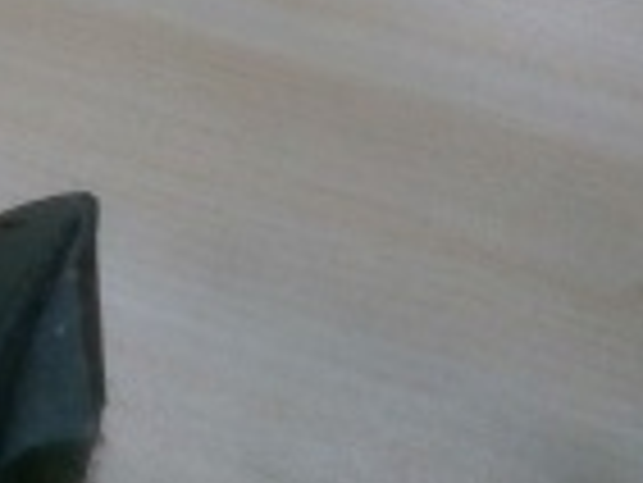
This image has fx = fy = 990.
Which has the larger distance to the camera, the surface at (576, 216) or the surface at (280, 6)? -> the surface at (280, 6)
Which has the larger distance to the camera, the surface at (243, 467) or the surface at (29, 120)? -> the surface at (29, 120)
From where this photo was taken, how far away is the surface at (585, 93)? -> about 158 millimetres
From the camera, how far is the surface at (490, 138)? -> about 154 millimetres
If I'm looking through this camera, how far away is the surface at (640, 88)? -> about 158 millimetres
